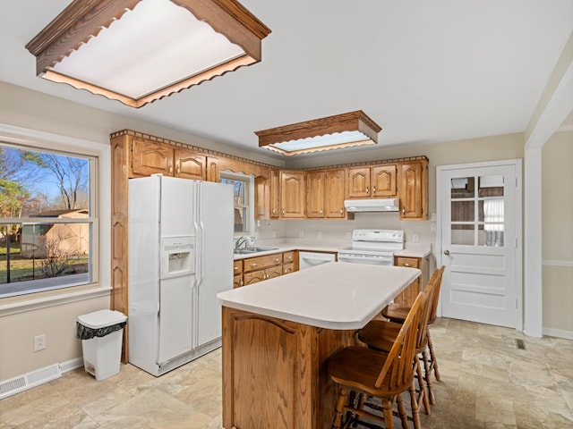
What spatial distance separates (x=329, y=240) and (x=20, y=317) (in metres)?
3.90

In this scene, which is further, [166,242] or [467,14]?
[166,242]

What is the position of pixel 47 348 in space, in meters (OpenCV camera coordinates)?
(-1.99, 1.12, 2.67)

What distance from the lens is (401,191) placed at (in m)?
4.33

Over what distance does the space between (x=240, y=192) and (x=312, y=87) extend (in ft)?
8.70

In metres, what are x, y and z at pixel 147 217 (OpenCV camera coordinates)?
(-1.23, 0.03, 2.82)

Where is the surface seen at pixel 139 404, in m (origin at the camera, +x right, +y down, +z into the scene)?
(-1.06, 1.37, 2.31)

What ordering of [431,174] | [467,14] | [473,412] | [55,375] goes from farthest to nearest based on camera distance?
1. [431,174]
2. [55,375]
3. [473,412]
4. [467,14]

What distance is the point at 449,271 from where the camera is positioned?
168 inches

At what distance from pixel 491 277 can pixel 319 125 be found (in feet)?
9.69

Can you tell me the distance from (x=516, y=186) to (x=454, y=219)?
779 millimetres

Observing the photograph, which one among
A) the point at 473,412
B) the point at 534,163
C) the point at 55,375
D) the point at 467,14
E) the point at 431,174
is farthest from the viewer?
the point at 431,174

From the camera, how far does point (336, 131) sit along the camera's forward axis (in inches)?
118

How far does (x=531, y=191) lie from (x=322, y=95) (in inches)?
107

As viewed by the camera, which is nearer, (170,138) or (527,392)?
(527,392)

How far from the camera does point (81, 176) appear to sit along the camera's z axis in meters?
2.99

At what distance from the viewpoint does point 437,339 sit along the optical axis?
353 centimetres

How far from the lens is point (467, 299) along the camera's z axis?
13.7ft

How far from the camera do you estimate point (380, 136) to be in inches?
158

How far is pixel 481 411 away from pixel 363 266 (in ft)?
4.37

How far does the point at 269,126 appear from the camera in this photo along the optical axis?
3578mm

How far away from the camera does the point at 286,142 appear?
10.8 ft

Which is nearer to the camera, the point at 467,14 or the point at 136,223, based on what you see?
the point at 467,14
